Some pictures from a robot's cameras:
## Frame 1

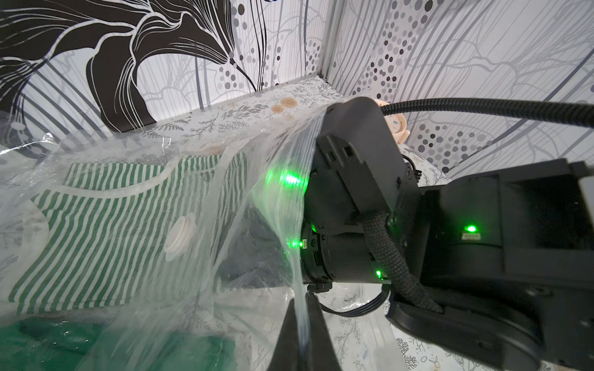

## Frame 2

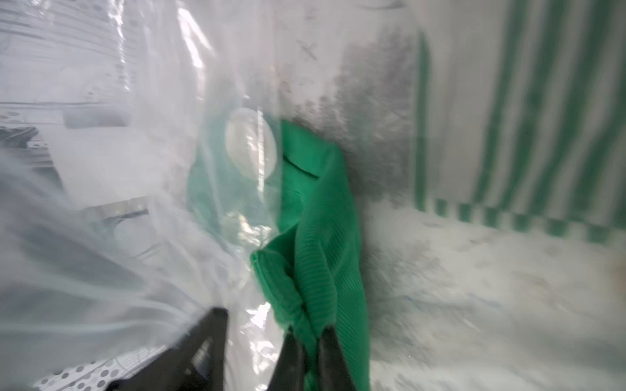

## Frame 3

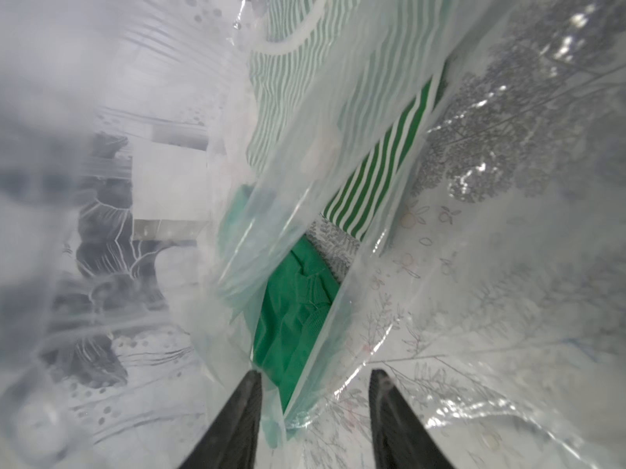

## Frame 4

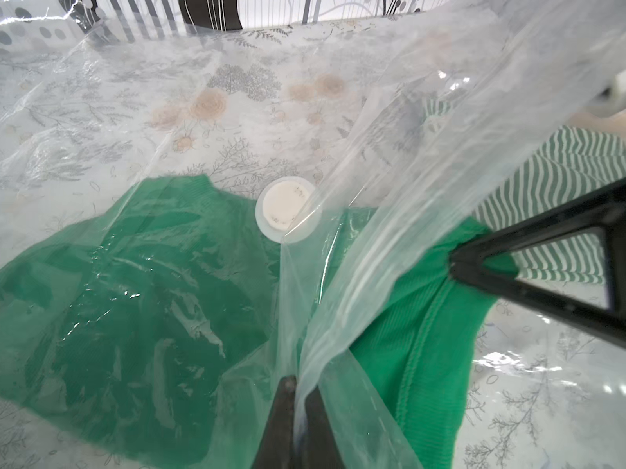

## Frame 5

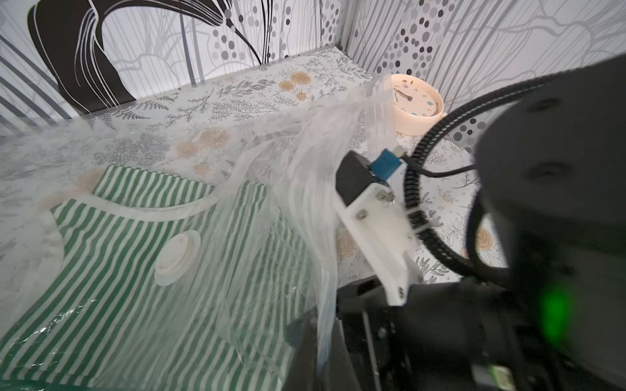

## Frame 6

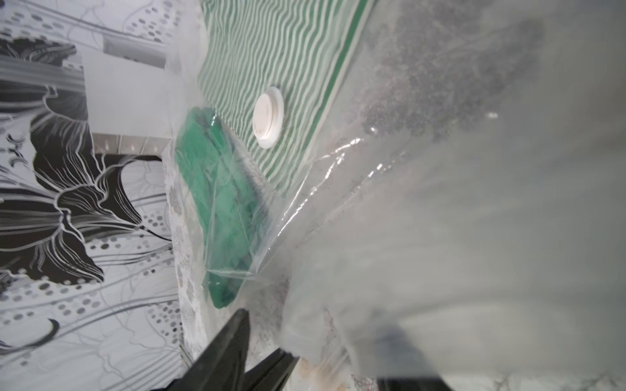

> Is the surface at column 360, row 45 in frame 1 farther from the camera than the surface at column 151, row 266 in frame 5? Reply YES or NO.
YES
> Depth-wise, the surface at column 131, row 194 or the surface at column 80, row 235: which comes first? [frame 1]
the surface at column 80, row 235
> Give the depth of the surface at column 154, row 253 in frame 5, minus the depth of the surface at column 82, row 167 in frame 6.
-34.6 centimetres
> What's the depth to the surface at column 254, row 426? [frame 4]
14.6 centimetres
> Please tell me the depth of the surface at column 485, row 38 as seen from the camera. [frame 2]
8.3 centimetres
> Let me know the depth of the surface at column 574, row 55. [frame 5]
32.2 centimetres
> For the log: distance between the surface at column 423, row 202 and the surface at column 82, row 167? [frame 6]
83.3 centimetres
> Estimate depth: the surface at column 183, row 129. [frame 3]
63.0 centimetres
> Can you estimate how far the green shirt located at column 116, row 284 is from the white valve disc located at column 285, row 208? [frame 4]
13.0 centimetres
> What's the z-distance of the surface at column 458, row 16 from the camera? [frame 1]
39.2 centimetres
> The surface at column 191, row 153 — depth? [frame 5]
31.1 centimetres
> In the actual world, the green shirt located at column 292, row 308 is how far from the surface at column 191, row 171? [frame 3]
48.0 centimetres
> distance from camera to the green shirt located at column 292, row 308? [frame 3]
28.7 centimetres
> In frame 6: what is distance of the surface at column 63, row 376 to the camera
53.4 centimetres
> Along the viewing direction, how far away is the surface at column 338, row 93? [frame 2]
13.7 centimetres
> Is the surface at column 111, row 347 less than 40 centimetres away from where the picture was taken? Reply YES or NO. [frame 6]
NO
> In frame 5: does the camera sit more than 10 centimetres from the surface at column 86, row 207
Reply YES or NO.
YES
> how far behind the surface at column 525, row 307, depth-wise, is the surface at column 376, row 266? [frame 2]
5.0 centimetres
